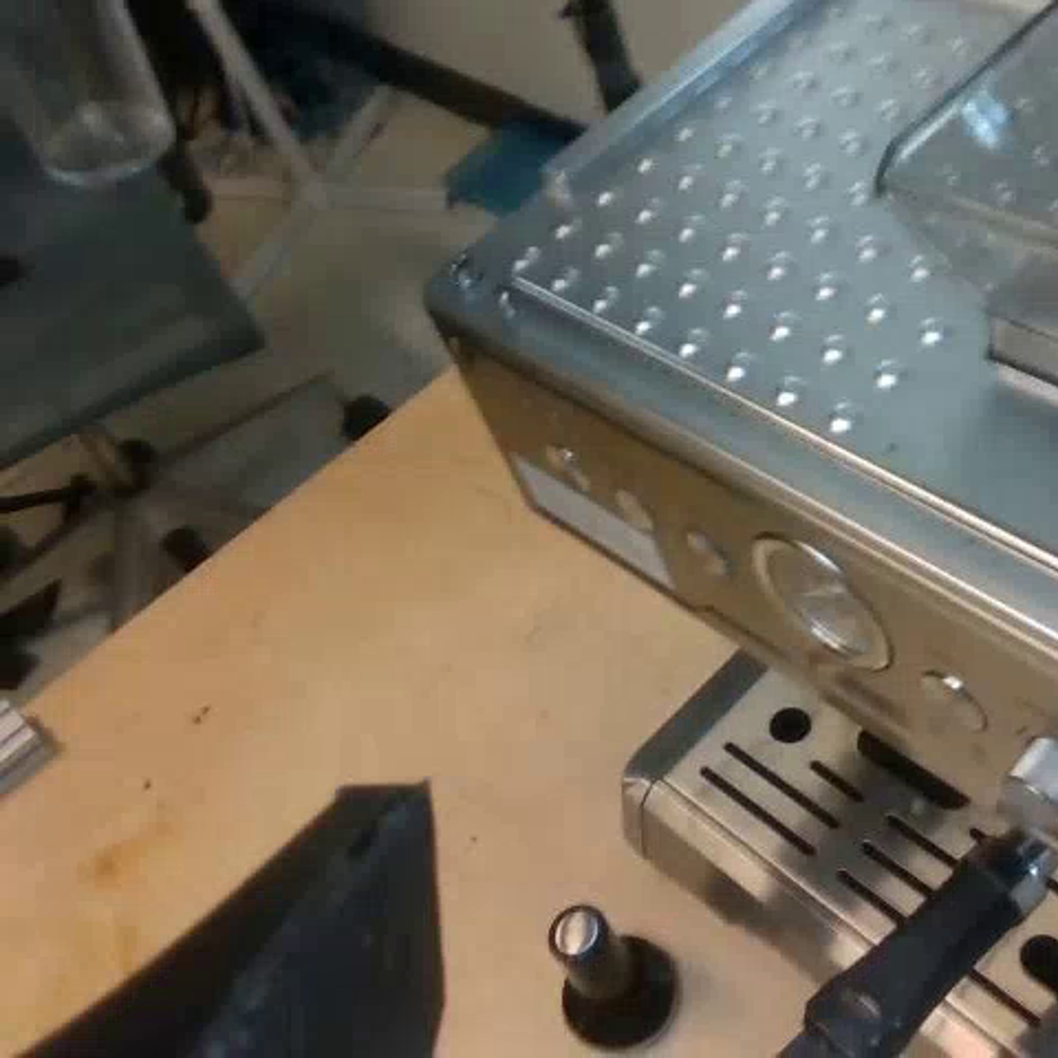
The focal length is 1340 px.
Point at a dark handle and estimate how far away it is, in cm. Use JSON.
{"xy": [869, 1012], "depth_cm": 40.0}
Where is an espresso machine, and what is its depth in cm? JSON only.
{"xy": [953, 336], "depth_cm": 33.7}
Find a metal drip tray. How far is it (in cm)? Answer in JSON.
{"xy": [765, 803], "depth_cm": 57.4}
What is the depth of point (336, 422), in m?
2.064
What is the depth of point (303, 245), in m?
2.418
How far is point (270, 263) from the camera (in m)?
2.360
